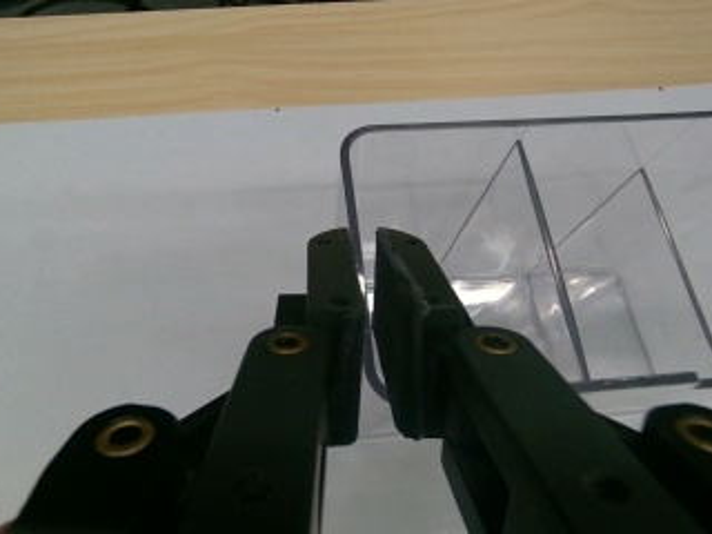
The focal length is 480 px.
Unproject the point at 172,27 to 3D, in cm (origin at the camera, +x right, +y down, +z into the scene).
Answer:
(-10.9, -14.2, 27.9)

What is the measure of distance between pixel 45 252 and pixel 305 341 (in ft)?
0.578

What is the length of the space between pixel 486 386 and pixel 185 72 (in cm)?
26.2

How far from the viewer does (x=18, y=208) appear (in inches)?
8.08

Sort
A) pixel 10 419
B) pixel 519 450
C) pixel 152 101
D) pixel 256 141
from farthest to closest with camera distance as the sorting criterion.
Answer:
1. pixel 152 101
2. pixel 256 141
3. pixel 10 419
4. pixel 519 450

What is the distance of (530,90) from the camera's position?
0.279 metres

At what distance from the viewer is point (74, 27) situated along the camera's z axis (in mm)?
273

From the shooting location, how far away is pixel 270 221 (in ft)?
0.699

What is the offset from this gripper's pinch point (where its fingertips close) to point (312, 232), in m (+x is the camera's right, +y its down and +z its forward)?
(-0.023, -0.017, 0.101)

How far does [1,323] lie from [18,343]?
1.2cm

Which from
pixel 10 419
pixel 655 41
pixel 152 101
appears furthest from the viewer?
pixel 655 41

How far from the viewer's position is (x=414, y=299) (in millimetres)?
88

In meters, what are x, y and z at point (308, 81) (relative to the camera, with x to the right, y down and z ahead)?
(-0.027, -0.105, 0.271)

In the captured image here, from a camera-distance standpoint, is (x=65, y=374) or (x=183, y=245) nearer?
(x=65, y=374)

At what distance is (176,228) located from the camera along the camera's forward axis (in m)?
0.208

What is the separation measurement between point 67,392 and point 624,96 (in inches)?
11.58

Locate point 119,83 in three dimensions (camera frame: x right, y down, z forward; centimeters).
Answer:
(-13.2, -10.2, 26.0)

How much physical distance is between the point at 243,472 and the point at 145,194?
189mm

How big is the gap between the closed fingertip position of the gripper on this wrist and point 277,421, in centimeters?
5.7

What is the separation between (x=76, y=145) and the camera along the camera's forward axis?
0.220 m

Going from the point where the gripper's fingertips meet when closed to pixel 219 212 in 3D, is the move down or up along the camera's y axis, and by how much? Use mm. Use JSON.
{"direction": "up", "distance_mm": 26}

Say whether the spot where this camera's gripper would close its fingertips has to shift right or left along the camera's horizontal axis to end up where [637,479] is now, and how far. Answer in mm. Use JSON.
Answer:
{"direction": "right", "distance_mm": 26}

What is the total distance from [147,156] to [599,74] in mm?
255

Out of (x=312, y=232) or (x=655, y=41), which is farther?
(x=655, y=41)

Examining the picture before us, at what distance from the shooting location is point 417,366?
0.086 metres

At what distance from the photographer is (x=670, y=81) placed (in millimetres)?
290
